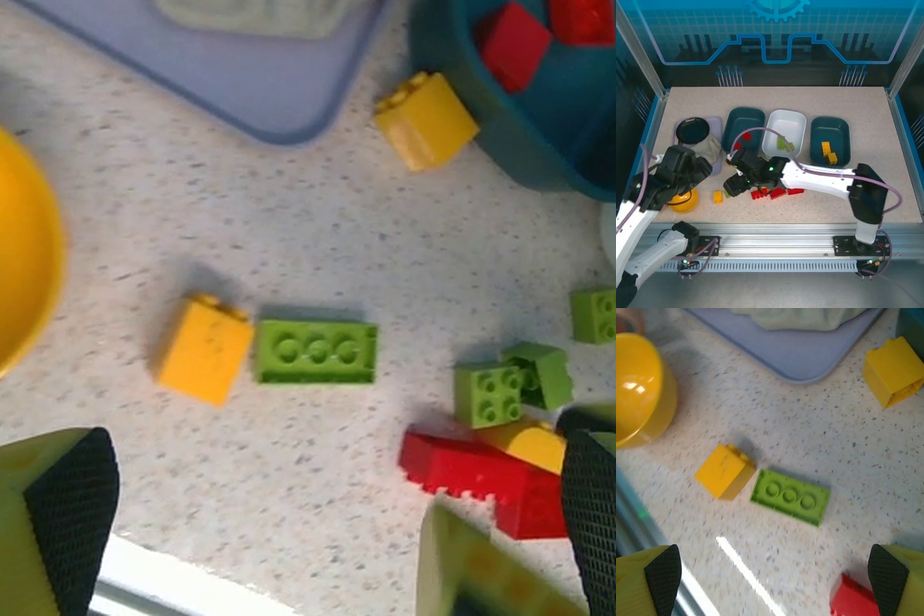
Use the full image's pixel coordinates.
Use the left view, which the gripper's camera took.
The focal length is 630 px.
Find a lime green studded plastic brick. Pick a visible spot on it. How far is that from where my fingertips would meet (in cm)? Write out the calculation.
Where the fingertips would meet: pixel (339, 463), depth ≈ 9.3 cm
Lime green studded plastic brick: pixel (315, 348), depth ≈ 31.7 cm
Ahead = object depth - fingertip depth = 31.7 - 9.3 = 22.4 cm
Right of the fingertips ≈ -0.9 cm
Down from the fingertips ≈ 2.4 cm
Total distance = sqrt(ahead^2 + right^2 + down^2) = sqrt(22.4^2 + (-0.9)^2 + 2.4^2) = 22.5 cm
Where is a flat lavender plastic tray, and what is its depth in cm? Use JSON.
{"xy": [268, 90], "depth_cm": 31.6}
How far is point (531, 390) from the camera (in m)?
0.36
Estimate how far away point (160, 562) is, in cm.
29.5
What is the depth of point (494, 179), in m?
0.37
